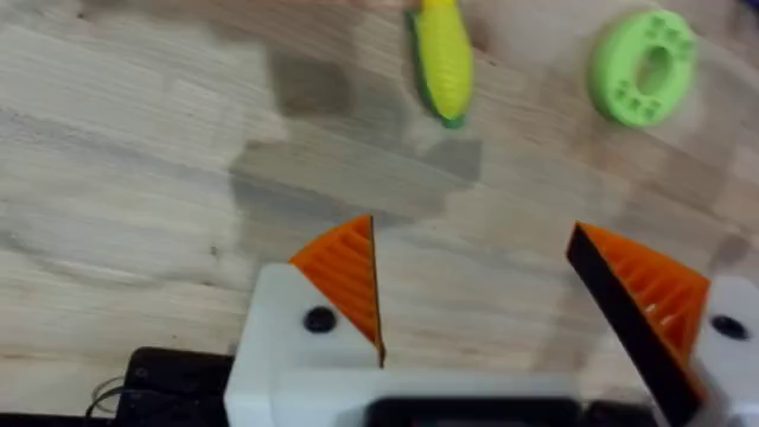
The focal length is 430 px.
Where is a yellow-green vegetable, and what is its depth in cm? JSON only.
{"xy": [441, 59], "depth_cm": 28.6}
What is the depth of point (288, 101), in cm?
29.3
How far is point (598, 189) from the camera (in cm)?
40.2
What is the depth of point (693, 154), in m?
0.42
